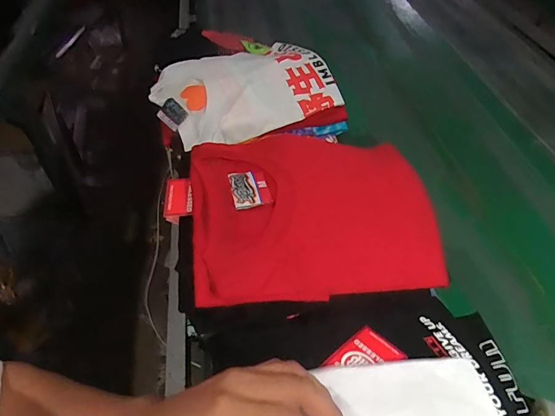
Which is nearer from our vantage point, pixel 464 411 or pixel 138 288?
pixel 464 411

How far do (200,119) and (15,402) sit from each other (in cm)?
40.8

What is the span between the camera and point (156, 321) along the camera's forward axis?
1.444 m

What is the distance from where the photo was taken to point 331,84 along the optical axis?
2.072 ft

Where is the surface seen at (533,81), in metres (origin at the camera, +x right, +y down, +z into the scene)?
(0.826, -0.408, 1.227)

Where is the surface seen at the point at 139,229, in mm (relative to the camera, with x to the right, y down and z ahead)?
(-651, 103, 1793)

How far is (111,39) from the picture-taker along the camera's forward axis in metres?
2.384

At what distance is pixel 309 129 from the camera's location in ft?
2.068

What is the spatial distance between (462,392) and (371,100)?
0.807m

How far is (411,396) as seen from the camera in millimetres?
316

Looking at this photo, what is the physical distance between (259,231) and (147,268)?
1541 millimetres

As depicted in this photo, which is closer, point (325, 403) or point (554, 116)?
point (325, 403)

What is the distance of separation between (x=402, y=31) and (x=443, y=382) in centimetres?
150.5

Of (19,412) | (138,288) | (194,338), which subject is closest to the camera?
(19,412)

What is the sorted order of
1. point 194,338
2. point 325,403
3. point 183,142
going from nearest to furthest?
point 325,403, point 194,338, point 183,142

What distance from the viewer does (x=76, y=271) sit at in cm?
186.5

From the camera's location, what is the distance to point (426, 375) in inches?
13.36

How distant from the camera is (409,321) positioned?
427 millimetres

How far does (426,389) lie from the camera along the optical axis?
326 mm

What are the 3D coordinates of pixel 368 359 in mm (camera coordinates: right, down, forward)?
(85, 141, 352)

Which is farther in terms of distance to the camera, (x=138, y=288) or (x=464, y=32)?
(x=138, y=288)

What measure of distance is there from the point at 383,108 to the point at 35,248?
168.6cm

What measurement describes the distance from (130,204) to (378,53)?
4.111ft
